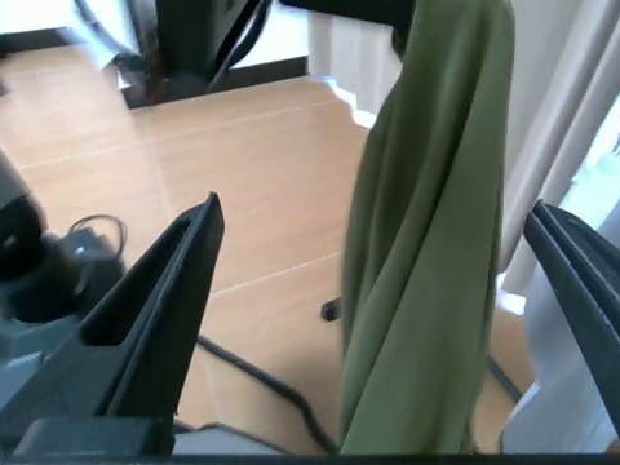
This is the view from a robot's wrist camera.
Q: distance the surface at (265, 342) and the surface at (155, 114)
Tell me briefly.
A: Somewhere around 1166 millimeters.
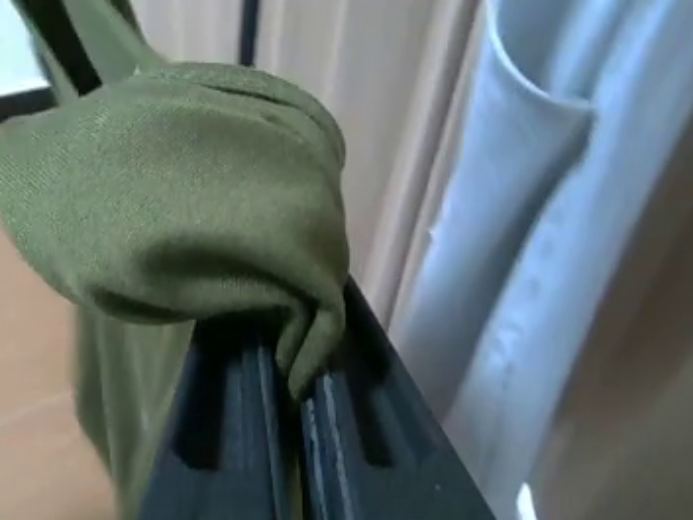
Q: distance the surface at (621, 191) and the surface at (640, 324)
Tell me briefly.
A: Somewhere around 555 millimeters.
